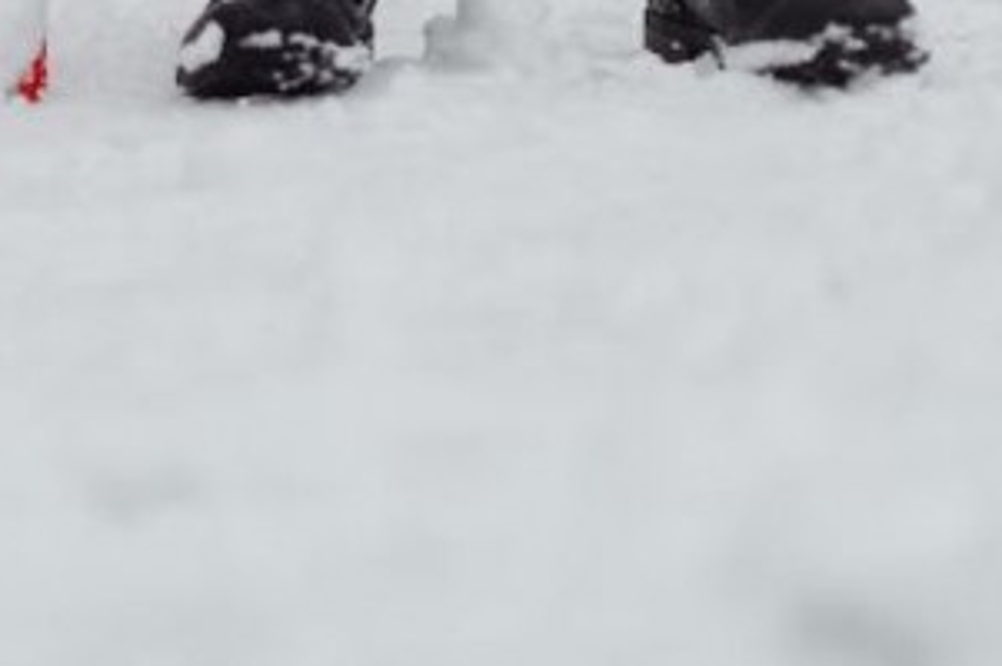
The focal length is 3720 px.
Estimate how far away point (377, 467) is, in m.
1.657
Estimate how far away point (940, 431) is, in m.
1.659
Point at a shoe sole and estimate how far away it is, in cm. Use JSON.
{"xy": [790, 54], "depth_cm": 225.1}
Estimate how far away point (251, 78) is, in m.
2.270
